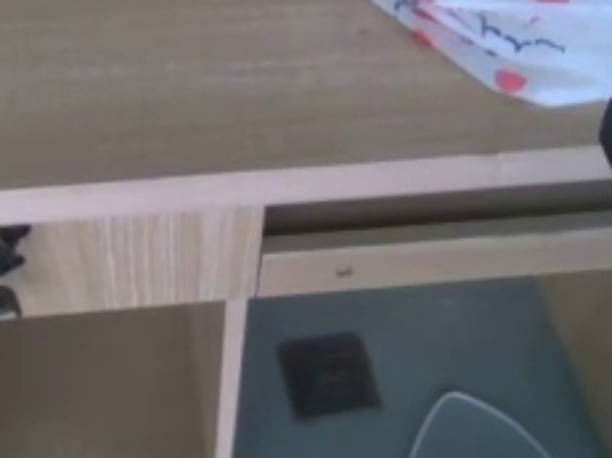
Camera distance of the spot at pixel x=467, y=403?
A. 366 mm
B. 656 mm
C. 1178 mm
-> C.
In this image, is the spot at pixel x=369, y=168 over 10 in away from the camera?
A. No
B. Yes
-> B.
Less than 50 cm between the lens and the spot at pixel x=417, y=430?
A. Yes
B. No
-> B.
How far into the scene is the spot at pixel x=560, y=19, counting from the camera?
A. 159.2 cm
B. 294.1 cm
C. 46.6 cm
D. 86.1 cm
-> C.
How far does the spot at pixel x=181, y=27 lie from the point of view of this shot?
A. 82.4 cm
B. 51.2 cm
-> B.
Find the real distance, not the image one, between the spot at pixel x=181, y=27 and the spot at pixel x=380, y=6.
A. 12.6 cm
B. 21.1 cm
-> A.
